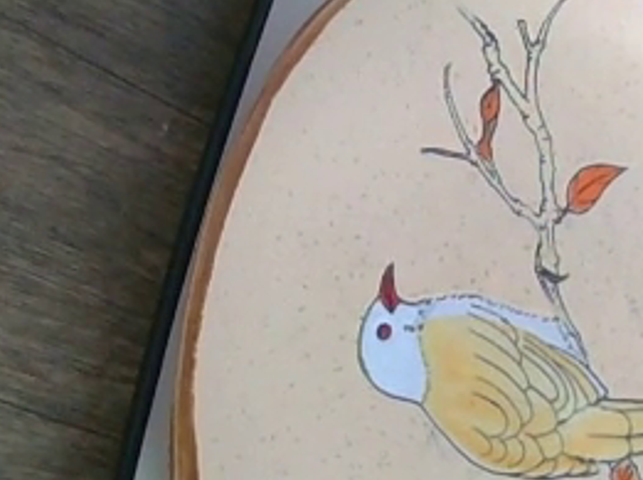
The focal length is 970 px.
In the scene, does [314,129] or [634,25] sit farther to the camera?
[634,25]

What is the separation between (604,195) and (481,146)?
3.9 centimetres

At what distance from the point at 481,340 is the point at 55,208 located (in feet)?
0.318

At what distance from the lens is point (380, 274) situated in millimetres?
209

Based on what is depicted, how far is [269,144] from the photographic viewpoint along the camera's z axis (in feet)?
0.613

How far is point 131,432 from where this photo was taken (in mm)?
189

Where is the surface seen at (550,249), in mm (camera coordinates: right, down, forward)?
(55, 2, 230)

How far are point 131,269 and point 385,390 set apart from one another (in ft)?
0.196

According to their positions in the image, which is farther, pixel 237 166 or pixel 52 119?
pixel 52 119

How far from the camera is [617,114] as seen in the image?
24.3 centimetres

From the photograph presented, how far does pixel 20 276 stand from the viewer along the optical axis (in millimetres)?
200

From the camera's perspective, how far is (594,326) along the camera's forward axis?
0.770 ft

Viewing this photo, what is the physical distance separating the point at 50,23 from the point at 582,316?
5.49 inches

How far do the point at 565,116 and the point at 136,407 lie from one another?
0.403 feet

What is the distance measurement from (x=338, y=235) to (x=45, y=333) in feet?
0.206

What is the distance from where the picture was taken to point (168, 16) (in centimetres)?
21.6

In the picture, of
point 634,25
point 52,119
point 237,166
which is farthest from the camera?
point 634,25

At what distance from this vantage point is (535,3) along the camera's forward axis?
0.733 feet

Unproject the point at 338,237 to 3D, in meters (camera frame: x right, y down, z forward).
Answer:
(0.004, -0.001, 0.204)

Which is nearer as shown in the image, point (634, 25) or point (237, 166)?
point (237, 166)

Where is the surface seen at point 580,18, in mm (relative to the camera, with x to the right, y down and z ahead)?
(64, -55, 230)

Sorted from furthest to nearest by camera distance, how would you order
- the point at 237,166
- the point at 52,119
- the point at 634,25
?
the point at 634,25, the point at 52,119, the point at 237,166

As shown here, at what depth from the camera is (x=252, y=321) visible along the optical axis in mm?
189
